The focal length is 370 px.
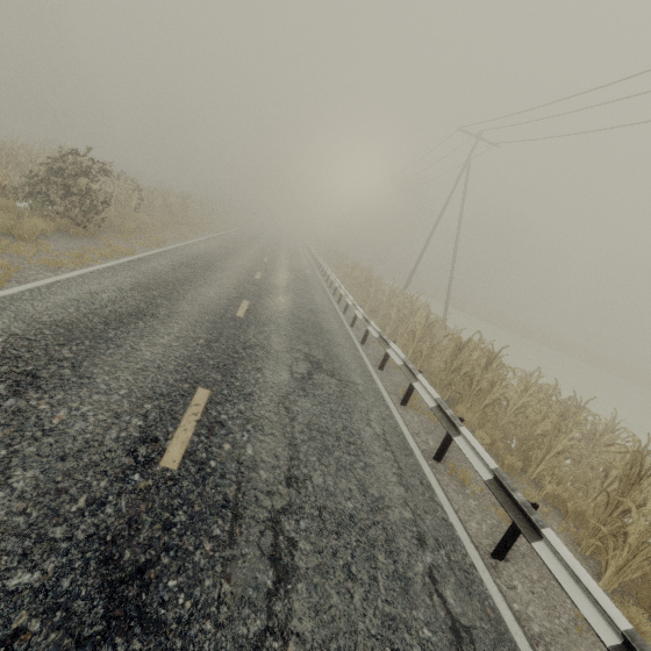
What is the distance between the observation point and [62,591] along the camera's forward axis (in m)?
2.22

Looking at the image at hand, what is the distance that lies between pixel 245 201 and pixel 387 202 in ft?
88.5

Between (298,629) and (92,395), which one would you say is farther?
(92,395)

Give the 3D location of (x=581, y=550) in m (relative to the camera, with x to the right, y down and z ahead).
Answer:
(3.82, 3.37, 5.61)

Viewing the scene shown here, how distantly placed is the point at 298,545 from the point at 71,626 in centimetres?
179

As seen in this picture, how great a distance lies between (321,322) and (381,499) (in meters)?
7.96

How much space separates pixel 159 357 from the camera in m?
5.62

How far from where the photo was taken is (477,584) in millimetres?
3908

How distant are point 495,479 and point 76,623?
15.2 ft

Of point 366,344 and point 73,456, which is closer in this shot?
point 73,456

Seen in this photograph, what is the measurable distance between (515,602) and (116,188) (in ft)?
60.3

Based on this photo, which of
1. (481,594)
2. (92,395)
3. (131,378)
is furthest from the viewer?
(131,378)

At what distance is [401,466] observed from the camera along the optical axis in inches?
218

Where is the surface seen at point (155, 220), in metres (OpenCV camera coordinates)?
(-9.02, -5.53, 19.48)

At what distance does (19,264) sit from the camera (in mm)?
7285

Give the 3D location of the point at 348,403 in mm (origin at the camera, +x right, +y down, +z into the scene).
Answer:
(408, 1464, 6863)

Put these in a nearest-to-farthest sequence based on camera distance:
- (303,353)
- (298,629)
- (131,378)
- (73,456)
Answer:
(298,629), (73,456), (131,378), (303,353)

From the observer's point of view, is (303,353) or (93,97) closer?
(303,353)

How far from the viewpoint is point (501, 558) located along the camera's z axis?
182 inches

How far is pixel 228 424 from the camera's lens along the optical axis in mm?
4645
